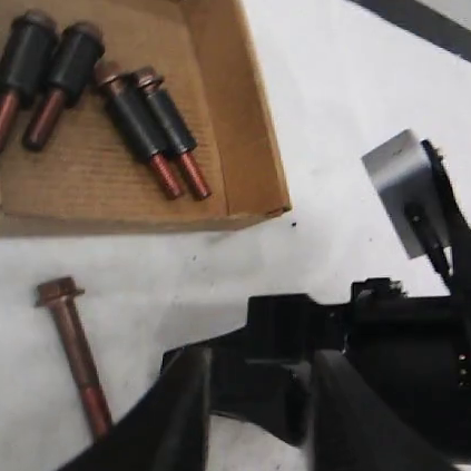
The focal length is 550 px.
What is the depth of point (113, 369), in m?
0.25
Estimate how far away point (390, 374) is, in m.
0.19
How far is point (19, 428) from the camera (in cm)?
21.5
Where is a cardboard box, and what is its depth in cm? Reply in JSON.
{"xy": [84, 186], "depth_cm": 26.1}
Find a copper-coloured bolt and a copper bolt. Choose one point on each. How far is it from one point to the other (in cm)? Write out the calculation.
Copper-coloured bolt: at (183, 144), depth ~ 28.9 cm
Copper bolt: at (57, 294), depth ~ 22.6 cm
Offset across the image ~ 8.5 cm
Depth offset = 28.9 - 22.6 = 6.3 cm
Straight-line distance = sqrt(offset across the image**2 + depth offset**2) = sqrt(8.5**2 + 6.3**2) = 10.6 cm
